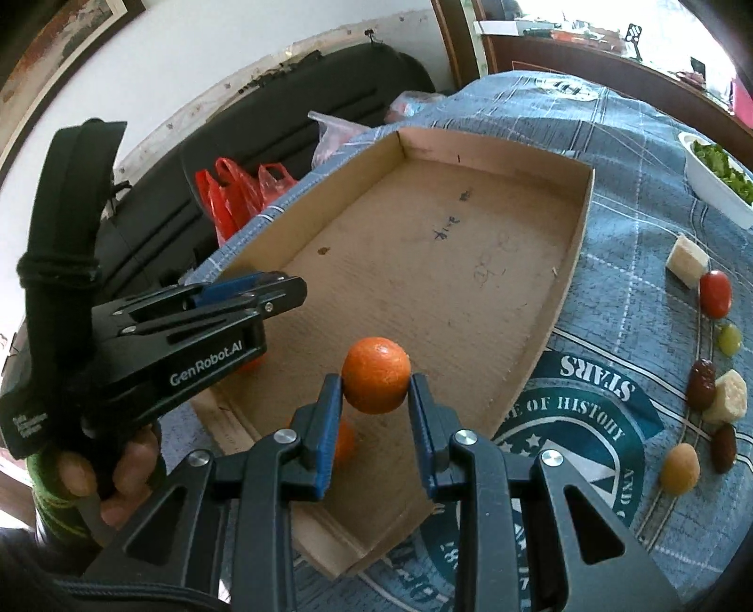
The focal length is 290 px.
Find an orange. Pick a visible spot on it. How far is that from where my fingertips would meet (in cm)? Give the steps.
Where the fingertips would meet: at (375, 390), depth ≈ 12.9 cm
Orange: at (376, 374), depth ≈ 10.9 cm
Ahead = object depth − fingertip depth = 10.9 − 12.9 = -2.0 cm
Right of the fingertips ≈ 0.0 cm
Down from the fingertips ≈ -1.2 cm
Total distance = √(ahead² + right² + down²) = √((-2.0)² + 0.0² + (-1.2)²) = 2.3 cm
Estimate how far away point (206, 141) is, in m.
0.779
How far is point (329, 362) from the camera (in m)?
0.170
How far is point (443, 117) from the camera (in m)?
0.312
